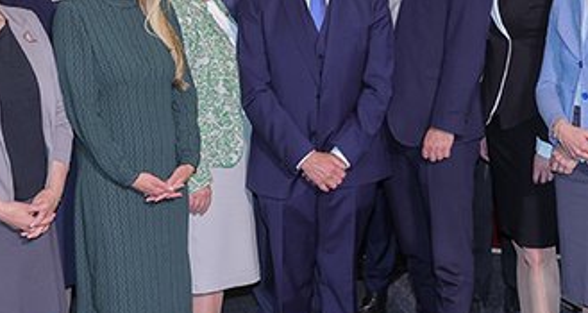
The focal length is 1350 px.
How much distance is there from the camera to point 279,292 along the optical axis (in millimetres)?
3990

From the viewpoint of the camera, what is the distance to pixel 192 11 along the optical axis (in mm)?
3833

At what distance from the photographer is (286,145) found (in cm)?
379

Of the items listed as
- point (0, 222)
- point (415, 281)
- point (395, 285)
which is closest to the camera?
point (0, 222)

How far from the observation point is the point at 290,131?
12.4ft

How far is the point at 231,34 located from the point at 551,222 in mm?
1074

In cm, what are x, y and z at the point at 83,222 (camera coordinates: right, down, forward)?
(-55, 17, 356)

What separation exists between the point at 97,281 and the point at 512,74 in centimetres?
132

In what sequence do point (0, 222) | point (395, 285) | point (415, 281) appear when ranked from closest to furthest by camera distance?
point (0, 222) → point (415, 281) → point (395, 285)

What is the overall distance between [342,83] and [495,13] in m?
0.50

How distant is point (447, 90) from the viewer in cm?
384

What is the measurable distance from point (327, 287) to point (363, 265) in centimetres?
113

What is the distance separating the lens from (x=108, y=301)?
11.6ft

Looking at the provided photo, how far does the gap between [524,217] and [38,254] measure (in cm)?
138

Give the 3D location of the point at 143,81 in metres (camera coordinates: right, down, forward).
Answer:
(-0.39, -0.20, 3.53)

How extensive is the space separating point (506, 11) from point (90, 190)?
1.30 m

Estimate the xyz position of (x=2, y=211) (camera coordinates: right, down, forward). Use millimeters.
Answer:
(-717, 136, 3339)

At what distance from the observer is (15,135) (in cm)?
340

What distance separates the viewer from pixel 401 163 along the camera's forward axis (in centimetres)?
400

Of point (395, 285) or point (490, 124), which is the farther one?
point (395, 285)

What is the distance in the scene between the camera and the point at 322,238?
3.95 metres

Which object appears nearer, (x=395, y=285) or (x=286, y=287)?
(x=286, y=287)
